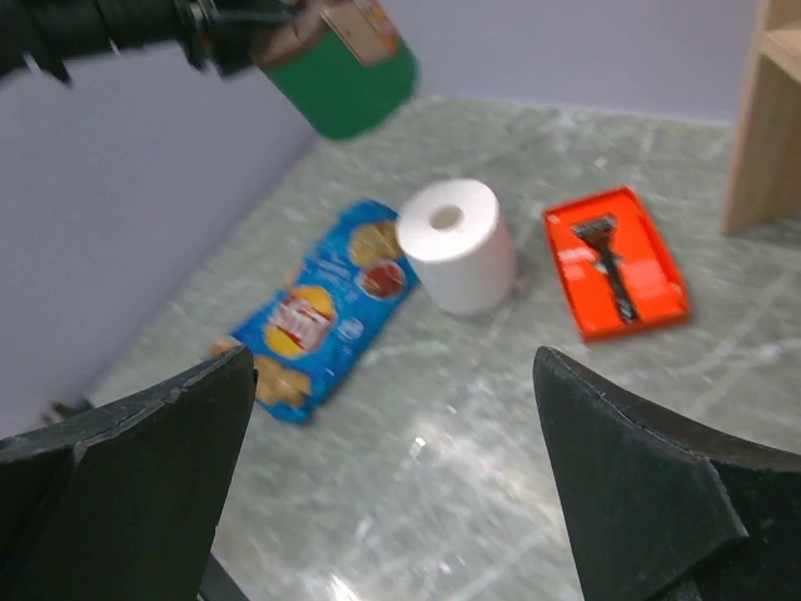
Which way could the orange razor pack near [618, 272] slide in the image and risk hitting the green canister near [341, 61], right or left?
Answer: Left
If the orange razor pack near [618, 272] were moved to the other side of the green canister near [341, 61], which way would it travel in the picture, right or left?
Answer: Left
